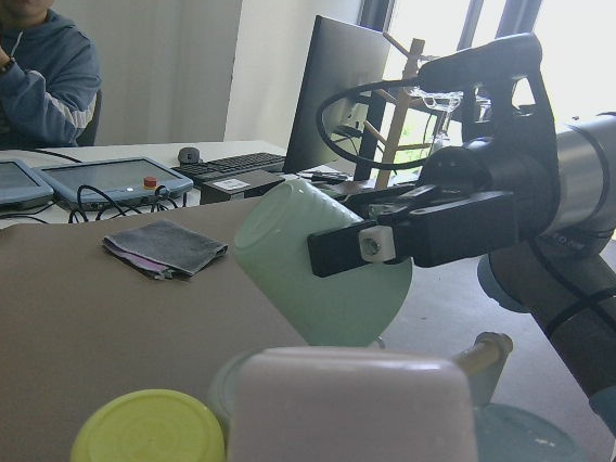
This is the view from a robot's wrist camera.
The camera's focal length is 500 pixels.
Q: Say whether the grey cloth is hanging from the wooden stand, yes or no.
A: No, the grey cloth is lying on the table.
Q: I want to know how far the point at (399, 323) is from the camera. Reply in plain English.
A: I'd estimate 25.1 inches.
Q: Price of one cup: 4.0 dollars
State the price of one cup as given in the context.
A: 4.0 dollars
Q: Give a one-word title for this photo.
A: Robotics
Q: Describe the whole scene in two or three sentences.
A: A robot arm with a black gripper holds a pale green cup tilted over a brown table. A folded grey cloth lies on the table, and several blurry rounded objects, one of them yellow-green, sit close to the camera. Behind the table are a keyboard, a mouse, a monitor, a wooden stand and a person in a blue top.
